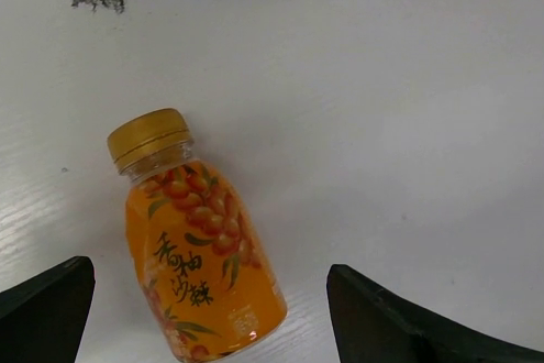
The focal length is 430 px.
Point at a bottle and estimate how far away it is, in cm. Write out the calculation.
Pixel: (204, 274)
Edges: (136, 118), (237, 350)
Size in pixels = √((237 − 136)² + (350 − 118)²) = 253 px
Actual size ≈ 11.6 cm
Depth = focal length × actual size / size in pixels = 430 × 11.6 / 253 = 19.7 cm
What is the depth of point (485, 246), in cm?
31.4
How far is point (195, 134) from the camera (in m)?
0.247
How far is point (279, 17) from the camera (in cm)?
26.2
